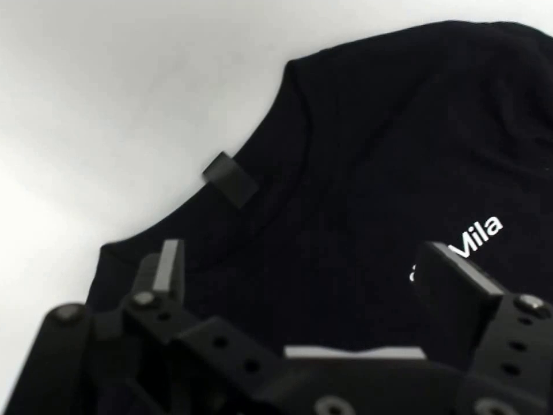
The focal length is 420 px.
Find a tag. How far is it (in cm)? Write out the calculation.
Pixel: (231, 182)
Opposite edges: (210, 162), (250, 199)
Size in pixels = sqrt((250 - 210)**2 + (199 - 162)**2) = 54 px
Actual size ~ 4.0 cm
Depth = focal length * actual size / size in pixels = 420 * 4.0 / 54 = 31.1 cm
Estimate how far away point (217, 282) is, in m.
0.318
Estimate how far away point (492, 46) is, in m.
0.315
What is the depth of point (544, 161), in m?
0.348
